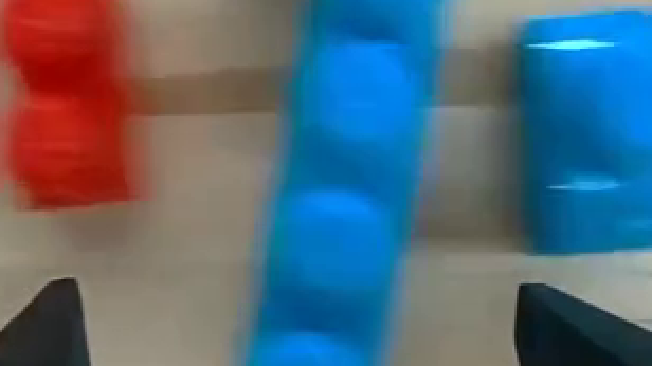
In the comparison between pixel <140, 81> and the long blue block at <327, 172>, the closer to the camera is the long blue block at <327, 172>.
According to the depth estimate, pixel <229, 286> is 0.20 m from the camera.
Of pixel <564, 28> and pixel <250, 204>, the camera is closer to pixel <564, 28>.
